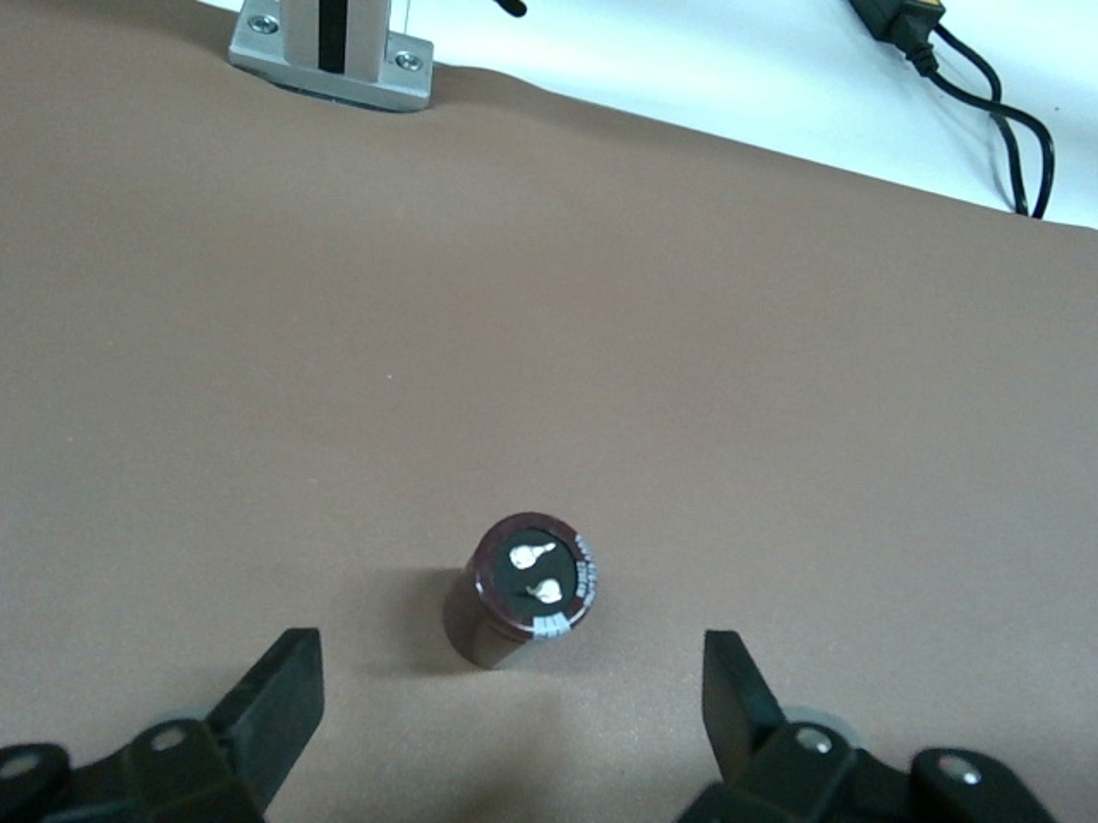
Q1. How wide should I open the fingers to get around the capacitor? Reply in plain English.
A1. About 1 in.

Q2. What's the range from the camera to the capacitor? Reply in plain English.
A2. The camera is 6 in from the capacitor.

